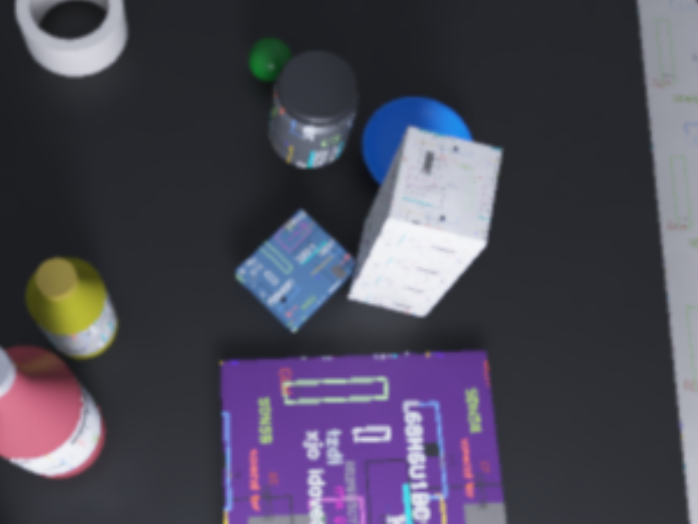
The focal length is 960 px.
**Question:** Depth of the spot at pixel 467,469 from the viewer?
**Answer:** 0.864 m.

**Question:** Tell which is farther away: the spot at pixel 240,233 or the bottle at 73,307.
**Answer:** The spot at pixel 240,233.

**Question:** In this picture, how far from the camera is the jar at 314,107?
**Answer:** 0.851 m.

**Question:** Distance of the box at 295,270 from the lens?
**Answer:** 0.884 m.

